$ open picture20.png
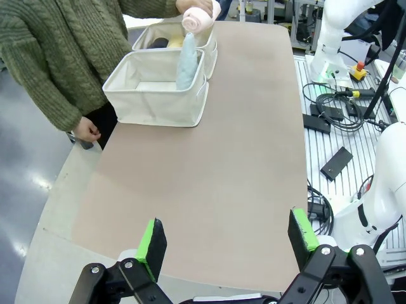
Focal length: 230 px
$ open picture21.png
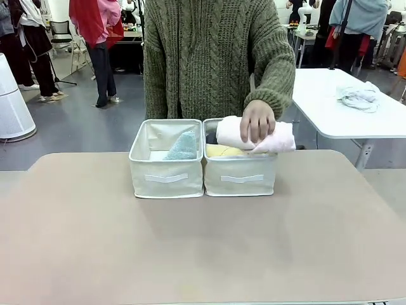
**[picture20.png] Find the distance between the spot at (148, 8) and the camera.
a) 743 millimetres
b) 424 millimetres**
a

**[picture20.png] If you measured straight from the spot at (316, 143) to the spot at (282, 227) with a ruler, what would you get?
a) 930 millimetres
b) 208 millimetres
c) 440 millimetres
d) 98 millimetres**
c

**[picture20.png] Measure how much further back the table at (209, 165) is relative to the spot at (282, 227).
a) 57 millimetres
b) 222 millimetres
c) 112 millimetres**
c

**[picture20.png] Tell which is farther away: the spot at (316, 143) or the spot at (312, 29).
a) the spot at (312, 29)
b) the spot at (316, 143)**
a

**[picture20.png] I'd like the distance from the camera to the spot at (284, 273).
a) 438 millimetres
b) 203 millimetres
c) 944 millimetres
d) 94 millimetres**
a

